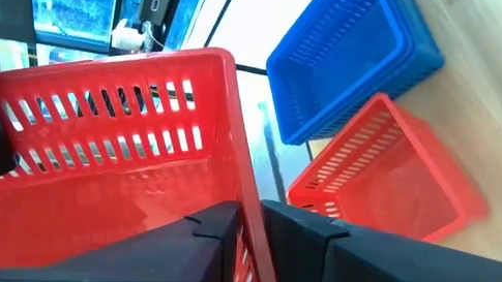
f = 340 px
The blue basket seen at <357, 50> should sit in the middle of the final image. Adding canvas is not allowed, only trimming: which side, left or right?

left

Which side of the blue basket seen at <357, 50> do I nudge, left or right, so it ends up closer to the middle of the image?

right

